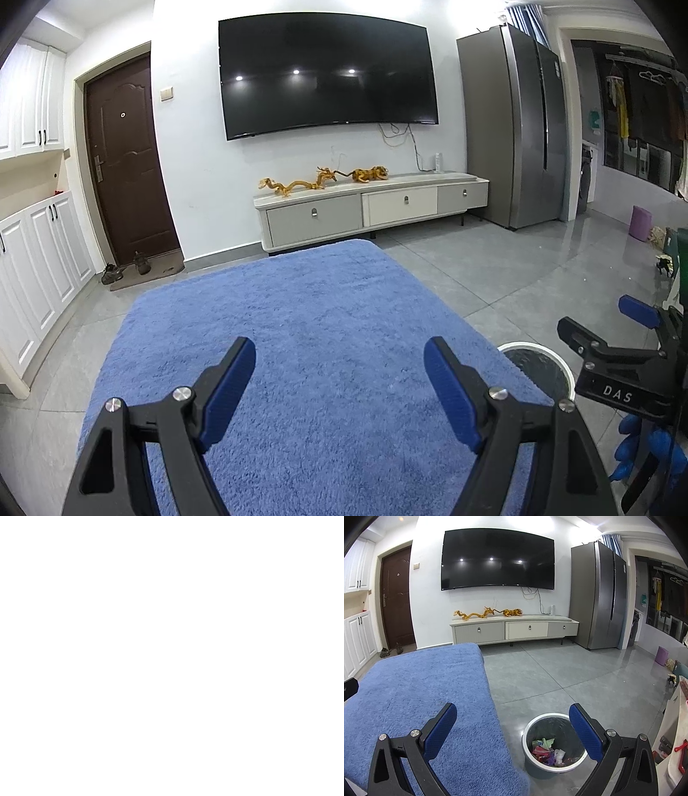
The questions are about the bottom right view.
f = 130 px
Please report the distance between the lens and the bin at [555, 760]. Answer: 420 millimeters.
i need the depth for the point at [436, 614] Answer: 1456 millimeters.
Give me the depth of the point at [467, 555]. Answer: 1213 millimeters.
depth of the point at [538, 644] Answer: 1938 millimeters.
How much more remote from the camera is the point at [521, 681] than the point at [407, 725]? Answer: 945 millimeters.
I'm wondering how far the bin at [555, 760] is from the point at [467, 555]. Answer: 1990 millimeters.
